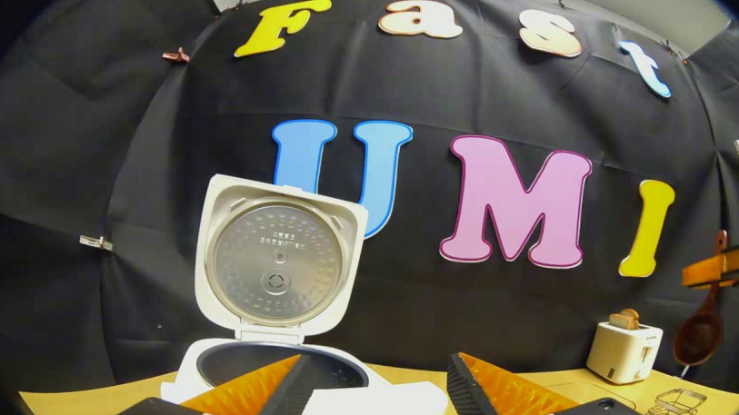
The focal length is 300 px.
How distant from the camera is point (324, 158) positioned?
0.658m

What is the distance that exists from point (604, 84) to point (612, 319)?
726 mm

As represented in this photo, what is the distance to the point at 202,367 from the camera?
22.8 cm

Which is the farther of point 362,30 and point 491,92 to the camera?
point 362,30

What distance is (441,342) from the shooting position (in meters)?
0.606

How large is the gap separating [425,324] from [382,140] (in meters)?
0.489

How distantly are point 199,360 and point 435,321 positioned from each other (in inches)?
20.30

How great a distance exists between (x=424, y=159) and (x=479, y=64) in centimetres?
34.4

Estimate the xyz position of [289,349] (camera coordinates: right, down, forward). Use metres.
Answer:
(-0.115, 0.222, 0.351)

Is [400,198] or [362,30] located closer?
[400,198]

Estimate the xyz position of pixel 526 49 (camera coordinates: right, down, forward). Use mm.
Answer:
(425, -516, 615)

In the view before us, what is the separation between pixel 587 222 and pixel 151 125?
48.15 inches

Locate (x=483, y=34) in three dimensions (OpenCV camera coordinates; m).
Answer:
(0.313, -0.576, 0.652)

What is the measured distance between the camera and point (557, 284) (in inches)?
21.76

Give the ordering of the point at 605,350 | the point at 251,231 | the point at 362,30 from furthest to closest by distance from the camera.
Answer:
the point at 362,30 → the point at 605,350 → the point at 251,231

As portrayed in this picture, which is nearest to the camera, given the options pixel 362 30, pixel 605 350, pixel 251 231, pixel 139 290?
pixel 251 231

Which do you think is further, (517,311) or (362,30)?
(362,30)

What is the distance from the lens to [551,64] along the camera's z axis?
590 mm

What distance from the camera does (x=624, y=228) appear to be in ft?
1.655

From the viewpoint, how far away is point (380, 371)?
59.6cm

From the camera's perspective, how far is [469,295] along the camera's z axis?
23.54 inches

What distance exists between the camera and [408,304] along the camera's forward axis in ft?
2.021

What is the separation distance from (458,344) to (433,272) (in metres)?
0.224
